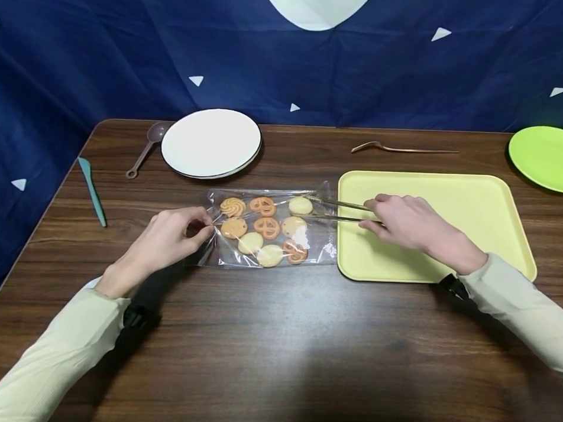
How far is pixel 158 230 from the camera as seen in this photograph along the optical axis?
379 millimetres

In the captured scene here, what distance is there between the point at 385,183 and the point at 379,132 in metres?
0.17

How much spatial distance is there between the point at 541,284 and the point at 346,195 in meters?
0.34

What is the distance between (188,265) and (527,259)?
0.53 m

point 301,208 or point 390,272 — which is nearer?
point 390,272

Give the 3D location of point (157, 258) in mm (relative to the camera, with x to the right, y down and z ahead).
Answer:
(-150, 65, 371)

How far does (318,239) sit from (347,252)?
54 mm

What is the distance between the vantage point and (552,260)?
0.39 m

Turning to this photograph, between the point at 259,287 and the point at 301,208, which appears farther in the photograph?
the point at 301,208

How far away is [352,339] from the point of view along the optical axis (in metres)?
0.38

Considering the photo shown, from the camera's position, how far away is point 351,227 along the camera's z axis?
454 mm

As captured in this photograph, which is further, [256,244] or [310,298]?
[256,244]

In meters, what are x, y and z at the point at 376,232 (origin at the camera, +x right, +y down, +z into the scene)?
(0.131, 0.033, 0.370)

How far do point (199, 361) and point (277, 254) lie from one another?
0.19 metres

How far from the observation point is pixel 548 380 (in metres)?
0.32

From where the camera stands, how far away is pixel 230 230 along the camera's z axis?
47.5 cm

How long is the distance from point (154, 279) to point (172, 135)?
286mm

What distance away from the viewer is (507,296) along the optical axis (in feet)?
0.84

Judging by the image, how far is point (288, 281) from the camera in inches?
17.03

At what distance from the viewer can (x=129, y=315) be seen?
0.36 m

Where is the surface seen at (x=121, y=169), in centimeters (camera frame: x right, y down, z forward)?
(-29.8, -8.7, 57.9)
